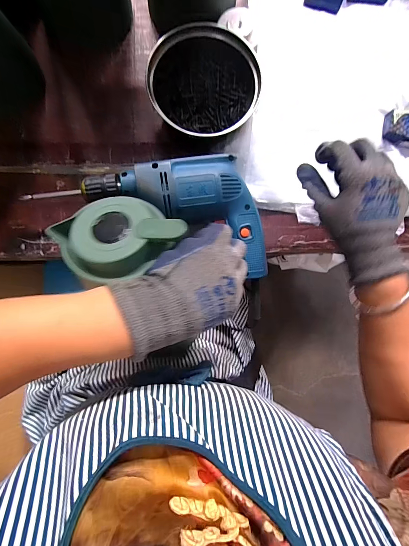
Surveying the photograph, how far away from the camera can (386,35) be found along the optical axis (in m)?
0.438

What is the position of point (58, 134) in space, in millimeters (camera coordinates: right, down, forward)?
(-218, -207, 413)

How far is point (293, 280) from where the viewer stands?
1172 millimetres

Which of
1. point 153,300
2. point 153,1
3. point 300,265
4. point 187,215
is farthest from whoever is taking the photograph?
point 300,265

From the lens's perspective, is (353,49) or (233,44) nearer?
(233,44)

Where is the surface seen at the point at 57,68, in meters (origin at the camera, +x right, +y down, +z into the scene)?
(-0.220, -0.306, 0.416)

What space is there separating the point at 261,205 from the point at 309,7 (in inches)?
13.05

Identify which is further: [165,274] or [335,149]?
[335,149]

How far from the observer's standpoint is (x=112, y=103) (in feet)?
1.384

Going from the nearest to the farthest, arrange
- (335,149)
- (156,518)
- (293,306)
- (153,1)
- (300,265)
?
(156,518), (335,149), (153,1), (300,265), (293,306)

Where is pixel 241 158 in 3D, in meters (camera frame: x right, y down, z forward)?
(0.054, -0.167, 0.402)

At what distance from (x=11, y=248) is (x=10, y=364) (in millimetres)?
268

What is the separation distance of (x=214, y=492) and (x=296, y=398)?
1043mm

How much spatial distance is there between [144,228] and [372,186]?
0.739ft

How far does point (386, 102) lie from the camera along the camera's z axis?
44.2 centimetres

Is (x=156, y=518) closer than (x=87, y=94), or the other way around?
(x=156, y=518)

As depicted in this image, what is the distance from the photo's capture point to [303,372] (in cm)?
111.4

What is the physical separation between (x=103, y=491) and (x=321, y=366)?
108.1cm

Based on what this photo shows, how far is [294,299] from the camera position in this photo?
46.03 inches

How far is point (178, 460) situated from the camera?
19.5cm

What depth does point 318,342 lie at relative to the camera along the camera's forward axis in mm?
1112

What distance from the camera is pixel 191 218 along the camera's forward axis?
37.8cm

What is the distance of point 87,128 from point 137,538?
1.538 ft
